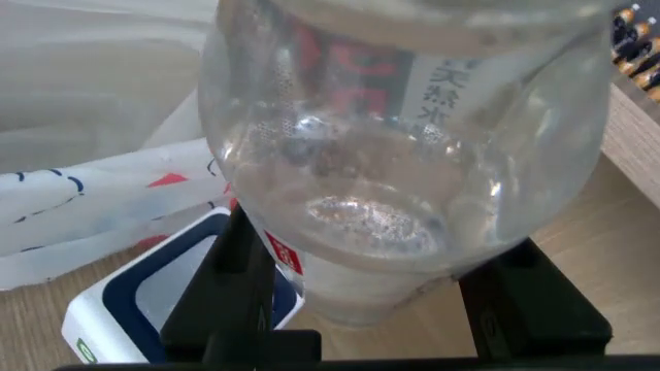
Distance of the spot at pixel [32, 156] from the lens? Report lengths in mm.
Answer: 239 mm or so.
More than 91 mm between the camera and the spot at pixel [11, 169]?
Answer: Yes.
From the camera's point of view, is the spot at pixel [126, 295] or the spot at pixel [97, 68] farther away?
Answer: The spot at pixel [97, 68] is further away.
